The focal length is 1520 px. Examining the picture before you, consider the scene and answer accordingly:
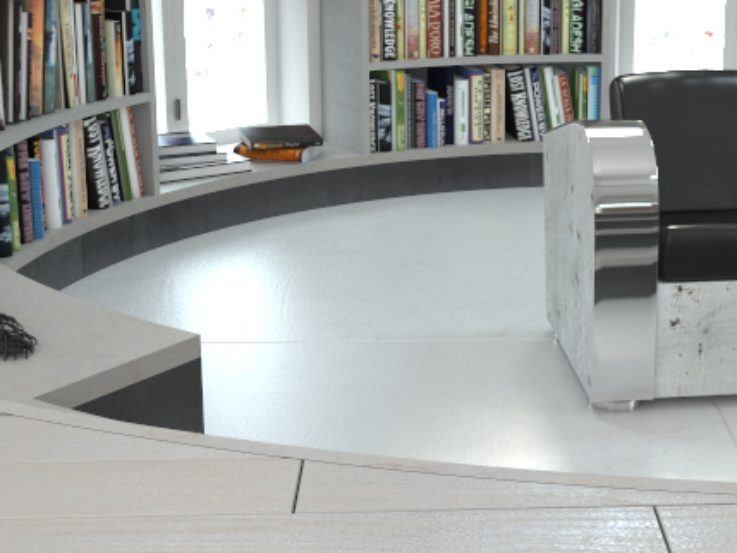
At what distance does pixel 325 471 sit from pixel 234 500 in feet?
0.34

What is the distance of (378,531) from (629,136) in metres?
2.20

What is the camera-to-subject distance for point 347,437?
3.46 m

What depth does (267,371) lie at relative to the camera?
388 cm

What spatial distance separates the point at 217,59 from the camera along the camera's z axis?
85.4 ft

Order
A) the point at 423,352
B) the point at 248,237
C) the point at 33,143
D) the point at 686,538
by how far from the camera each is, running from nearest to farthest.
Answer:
the point at 686,538 < the point at 423,352 < the point at 33,143 < the point at 248,237

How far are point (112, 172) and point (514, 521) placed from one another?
357cm

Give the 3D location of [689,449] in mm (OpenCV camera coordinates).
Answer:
(709, 383, 3336)

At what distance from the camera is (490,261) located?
481 centimetres

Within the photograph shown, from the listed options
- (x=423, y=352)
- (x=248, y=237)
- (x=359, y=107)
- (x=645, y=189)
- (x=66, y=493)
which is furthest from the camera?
(x=359, y=107)

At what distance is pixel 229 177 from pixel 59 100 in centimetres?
78

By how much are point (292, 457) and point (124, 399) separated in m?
0.88

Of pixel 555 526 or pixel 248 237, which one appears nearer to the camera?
pixel 555 526

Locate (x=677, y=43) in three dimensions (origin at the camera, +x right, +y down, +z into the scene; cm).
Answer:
(618, -466, 2992)

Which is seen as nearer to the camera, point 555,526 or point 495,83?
point 555,526

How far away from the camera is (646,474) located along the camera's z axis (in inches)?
126

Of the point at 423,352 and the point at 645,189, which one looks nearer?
the point at 645,189

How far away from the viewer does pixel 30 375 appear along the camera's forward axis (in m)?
2.37

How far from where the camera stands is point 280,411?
3622mm

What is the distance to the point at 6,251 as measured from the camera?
14.1 ft

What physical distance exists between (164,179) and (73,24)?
0.72 metres

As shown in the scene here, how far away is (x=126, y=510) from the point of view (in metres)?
1.49

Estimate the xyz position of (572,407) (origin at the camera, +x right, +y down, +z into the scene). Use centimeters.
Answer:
(48, 31, 359)
